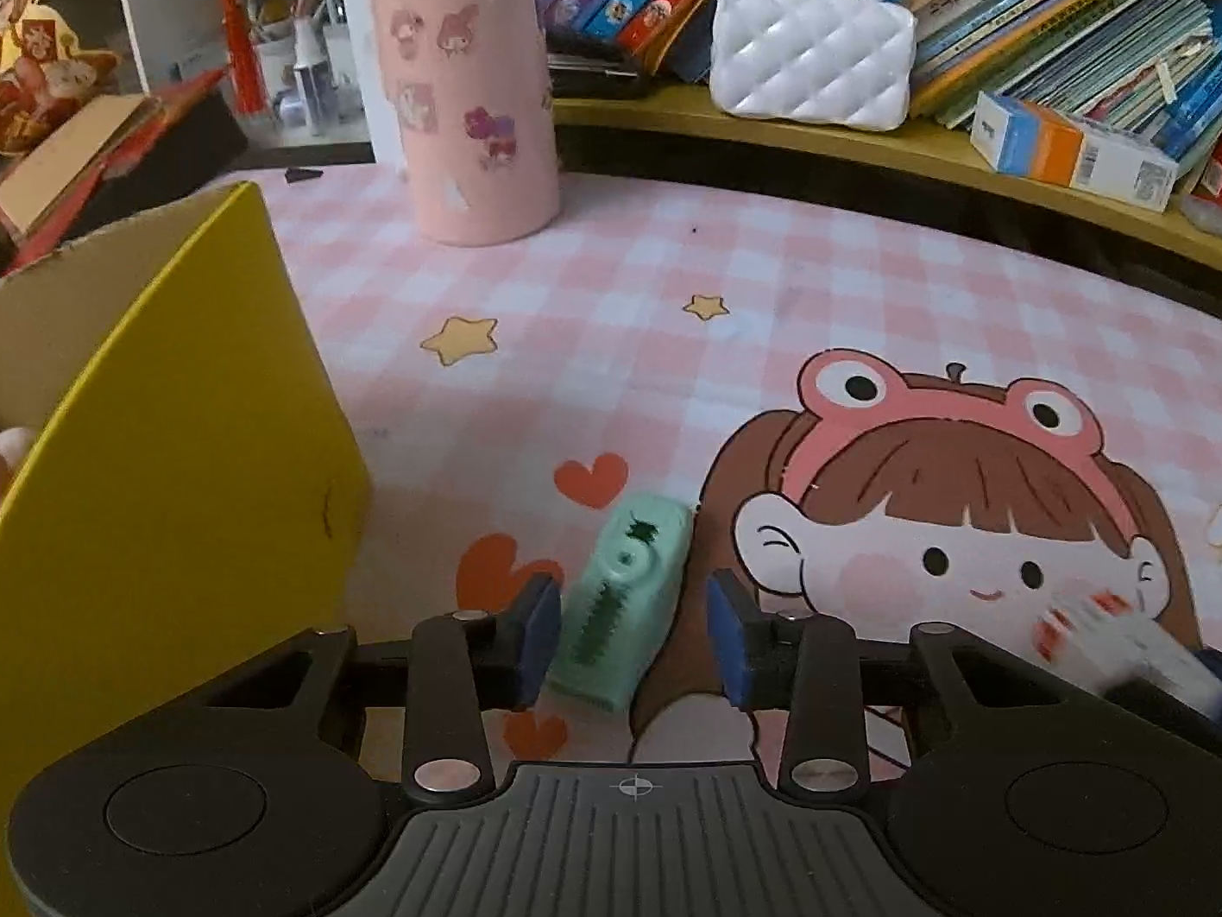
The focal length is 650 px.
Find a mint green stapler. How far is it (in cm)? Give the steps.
Location: (628, 596)
Opposite edges: (572, 582), (674, 616)
Span in the image = √((674 − 572)² + (616 − 582)²) = 108 px
Real span ≈ 3.1 cm
Depth = focal length × real span ÷ span in the image = 650 × 3.1 ÷ 108 = 18.7 cm
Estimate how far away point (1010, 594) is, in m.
0.19
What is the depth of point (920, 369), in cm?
26.4
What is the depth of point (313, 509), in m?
0.17
